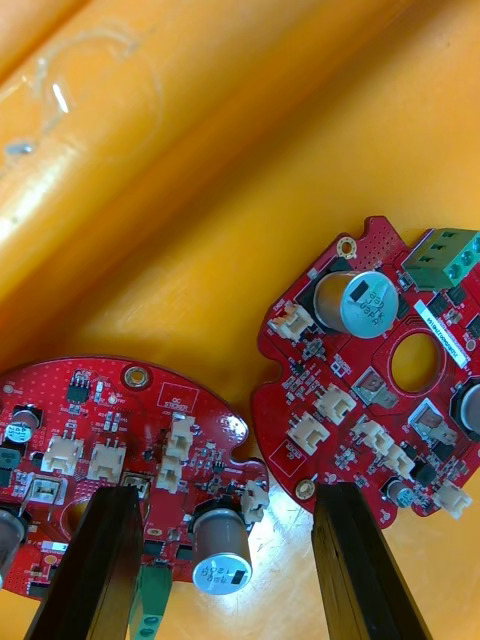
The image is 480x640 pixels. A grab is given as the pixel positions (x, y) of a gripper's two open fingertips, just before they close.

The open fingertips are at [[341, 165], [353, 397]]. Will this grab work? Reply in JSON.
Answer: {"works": false, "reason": "blocked"}

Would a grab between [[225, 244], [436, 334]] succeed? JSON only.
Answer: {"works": true}

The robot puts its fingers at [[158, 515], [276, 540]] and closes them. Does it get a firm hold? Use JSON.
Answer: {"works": true}

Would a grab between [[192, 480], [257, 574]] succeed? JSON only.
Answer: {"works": true}

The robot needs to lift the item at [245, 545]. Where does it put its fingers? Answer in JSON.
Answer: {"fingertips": [[195, 454], [248, 596]]}

